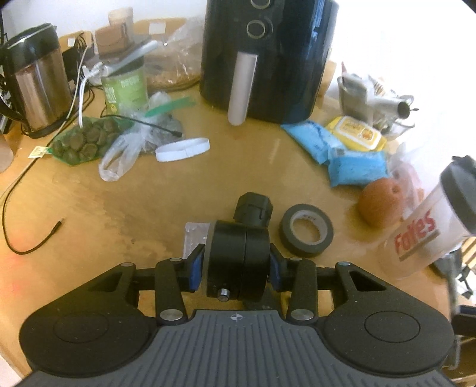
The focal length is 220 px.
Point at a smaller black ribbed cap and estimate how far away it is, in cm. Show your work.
Pixel: (253, 207)
Endpoints: (236, 204), (271, 214)
Apparent size = √((271 - 236)² + (214 - 204)²) = 36 px
Physical size ≈ 4.3 cm
Depth = focal length · physical size / apparent size = 220 · 4.3 / 36 = 26.3 cm
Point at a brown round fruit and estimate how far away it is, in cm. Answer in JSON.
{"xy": [379, 204], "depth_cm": 27.2}
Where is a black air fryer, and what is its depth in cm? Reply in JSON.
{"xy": [265, 59], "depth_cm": 32.3}
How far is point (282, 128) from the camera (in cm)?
42.6
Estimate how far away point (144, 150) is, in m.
0.335
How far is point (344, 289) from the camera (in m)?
0.071
